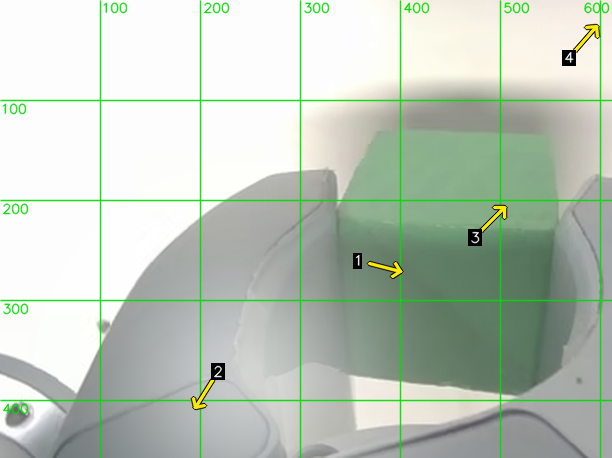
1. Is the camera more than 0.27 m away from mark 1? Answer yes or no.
no
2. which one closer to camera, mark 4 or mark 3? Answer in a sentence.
Of mark 4 and mark 3, the one in front from the camera's view is mark 3.
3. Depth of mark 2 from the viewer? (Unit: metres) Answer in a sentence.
The picture puts mark 2 at a depth of 0.073 m.
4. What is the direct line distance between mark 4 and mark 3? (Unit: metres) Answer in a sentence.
The actual distance between mark 4 and mark 3 is close to 0.108 m.
